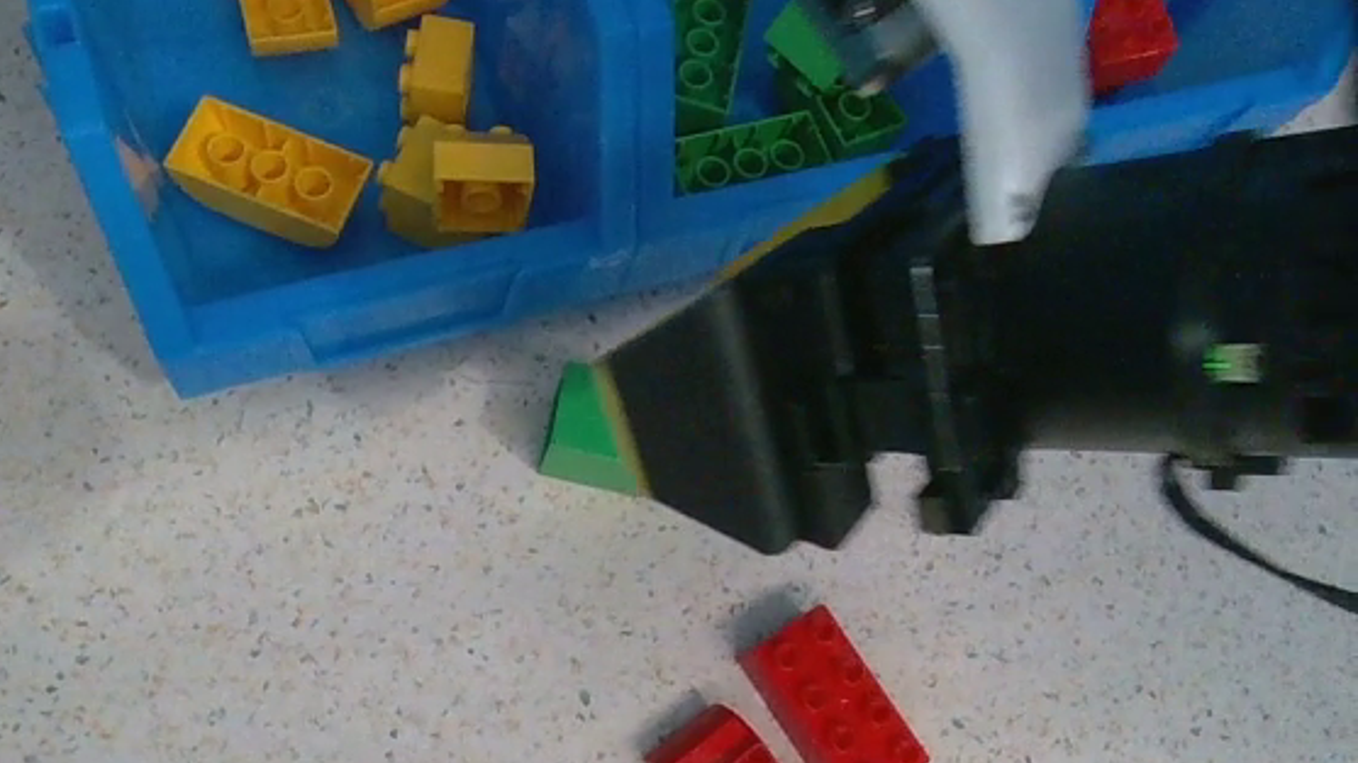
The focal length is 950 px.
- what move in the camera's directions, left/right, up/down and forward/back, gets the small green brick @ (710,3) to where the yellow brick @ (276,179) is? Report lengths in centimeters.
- Left by 16.0 cm; down by 8.3 cm; back by 3.7 cm
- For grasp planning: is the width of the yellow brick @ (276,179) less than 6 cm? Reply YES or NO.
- YES
